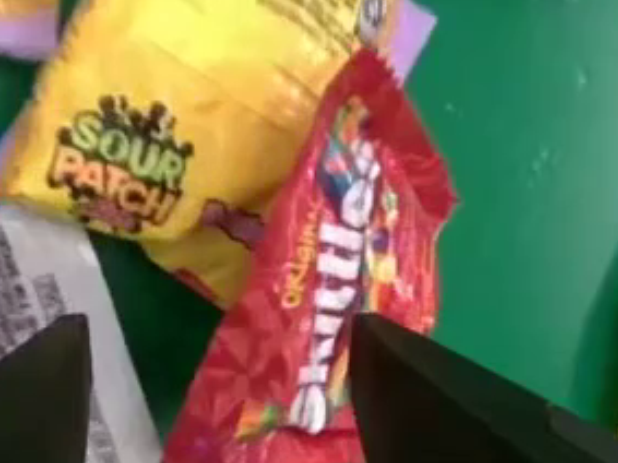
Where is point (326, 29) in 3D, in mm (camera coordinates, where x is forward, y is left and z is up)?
(141, -3, 39)

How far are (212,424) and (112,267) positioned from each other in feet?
0.117

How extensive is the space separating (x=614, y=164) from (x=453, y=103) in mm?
58

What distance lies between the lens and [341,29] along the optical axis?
0.144 metres

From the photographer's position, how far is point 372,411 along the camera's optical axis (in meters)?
0.108

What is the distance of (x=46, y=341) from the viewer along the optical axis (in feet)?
0.283

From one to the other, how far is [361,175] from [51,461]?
7.9cm

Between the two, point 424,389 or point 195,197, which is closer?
point 424,389

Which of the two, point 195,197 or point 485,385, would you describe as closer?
point 485,385

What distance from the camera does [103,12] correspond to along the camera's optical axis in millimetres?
112

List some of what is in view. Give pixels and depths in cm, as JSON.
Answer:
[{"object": "red packet", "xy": [330, 285], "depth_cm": 13.1}]

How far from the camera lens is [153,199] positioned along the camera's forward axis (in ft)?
0.396

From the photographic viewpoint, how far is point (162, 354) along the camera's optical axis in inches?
5.58

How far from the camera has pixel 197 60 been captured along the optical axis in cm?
12.2

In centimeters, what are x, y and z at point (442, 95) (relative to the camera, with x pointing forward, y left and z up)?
(17.1, -2.9, 3.1)

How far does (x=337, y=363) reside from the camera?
0.441 feet

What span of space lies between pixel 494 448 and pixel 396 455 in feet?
0.082
